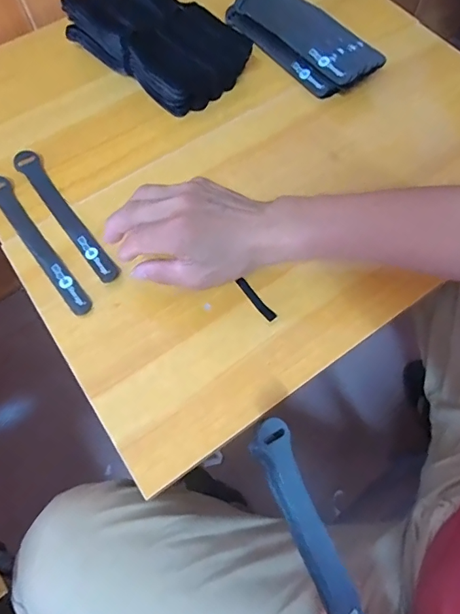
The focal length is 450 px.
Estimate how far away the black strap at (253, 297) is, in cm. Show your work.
Endpoints: (237, 279), (274, 320)
Physical size: about 5.4 cm
Apparent size = sqrt((274 - 237)^2 + (320 - 279)^2) = 55 px
Depth = focal length * physical size / apparent size = 450 * 5.4 / 55 = 44.2 cm
